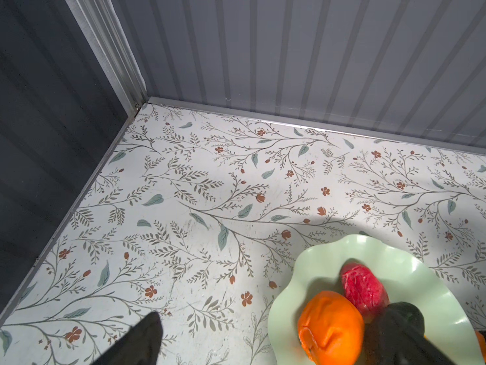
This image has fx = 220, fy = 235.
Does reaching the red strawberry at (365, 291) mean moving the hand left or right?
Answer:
right
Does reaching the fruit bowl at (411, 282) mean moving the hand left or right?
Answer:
right
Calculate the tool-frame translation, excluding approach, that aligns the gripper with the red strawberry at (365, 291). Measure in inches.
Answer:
right by 4.5 in, then down by 4.9 in
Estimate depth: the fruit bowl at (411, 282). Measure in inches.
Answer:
11.2 in
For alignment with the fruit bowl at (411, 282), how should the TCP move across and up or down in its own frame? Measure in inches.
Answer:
right by 7.3 in, then down by 5.2 in
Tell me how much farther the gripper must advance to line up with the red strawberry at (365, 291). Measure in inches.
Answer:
4.9 in
